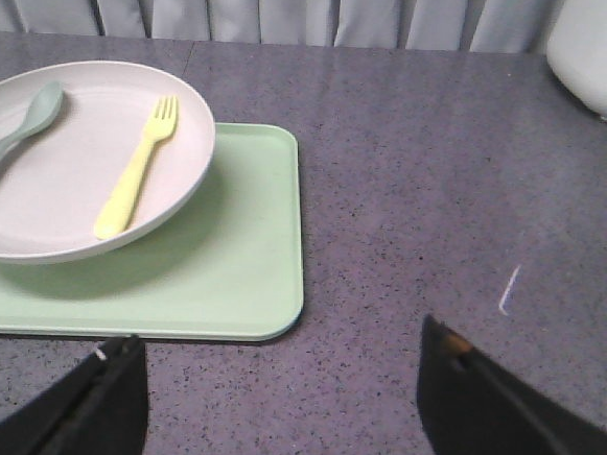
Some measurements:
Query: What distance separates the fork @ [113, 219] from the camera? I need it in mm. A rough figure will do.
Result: 392 mm
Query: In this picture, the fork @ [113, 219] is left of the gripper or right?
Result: left
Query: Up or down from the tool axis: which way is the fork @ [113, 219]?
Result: down
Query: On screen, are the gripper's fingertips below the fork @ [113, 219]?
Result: yes
